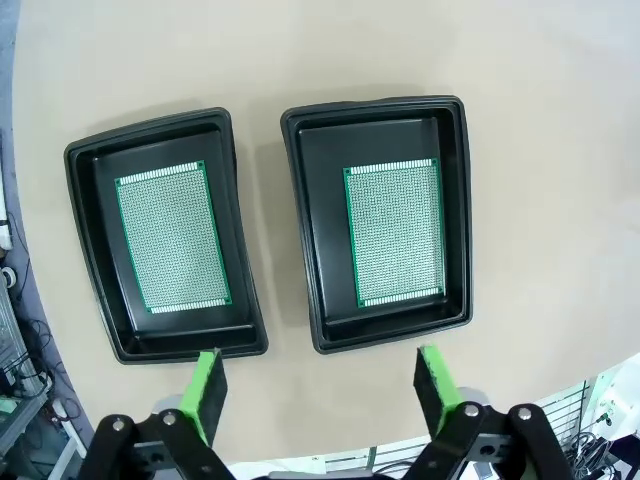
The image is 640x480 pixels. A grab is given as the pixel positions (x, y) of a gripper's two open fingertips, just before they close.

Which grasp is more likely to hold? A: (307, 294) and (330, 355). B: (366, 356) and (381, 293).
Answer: B

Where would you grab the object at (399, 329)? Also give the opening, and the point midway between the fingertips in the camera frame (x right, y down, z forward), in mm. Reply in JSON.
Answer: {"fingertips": [[421, 230], [482, 228]], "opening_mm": 59, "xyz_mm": [113, -13, 293]}

